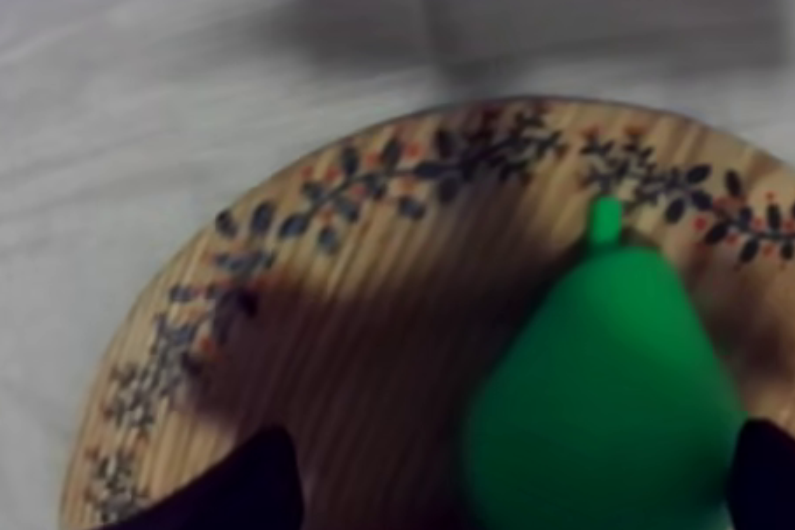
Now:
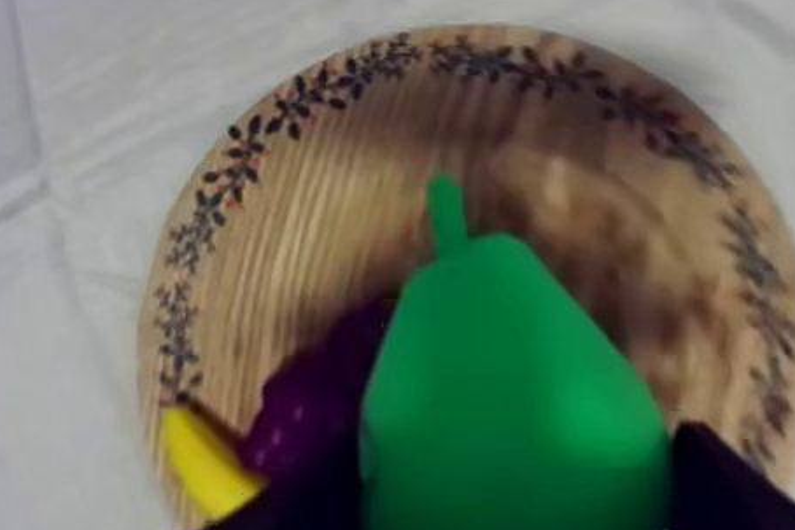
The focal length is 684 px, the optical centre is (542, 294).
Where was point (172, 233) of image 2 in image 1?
[114, 372]
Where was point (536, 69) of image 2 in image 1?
[739, 211]
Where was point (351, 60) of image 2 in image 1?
[441, 132]
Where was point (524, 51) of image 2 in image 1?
[726, 178]
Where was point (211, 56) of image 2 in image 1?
[200, 70]
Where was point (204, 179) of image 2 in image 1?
[167, 294]
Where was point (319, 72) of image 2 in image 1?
[383, 143]
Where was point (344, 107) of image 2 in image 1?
[417, 216]
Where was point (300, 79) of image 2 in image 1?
[347, 149]
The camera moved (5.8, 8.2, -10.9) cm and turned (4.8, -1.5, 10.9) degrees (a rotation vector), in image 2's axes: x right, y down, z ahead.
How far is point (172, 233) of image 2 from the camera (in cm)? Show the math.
Same point in image 1: (114, 372)
Lens distortion: too large to triangulate
Depth ≈ 26.7 cm
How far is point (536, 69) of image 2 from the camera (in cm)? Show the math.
Same point in image 1: (739, 211)
Lens distortion: too large to triangulate
Depth ≈ 29.1 cm
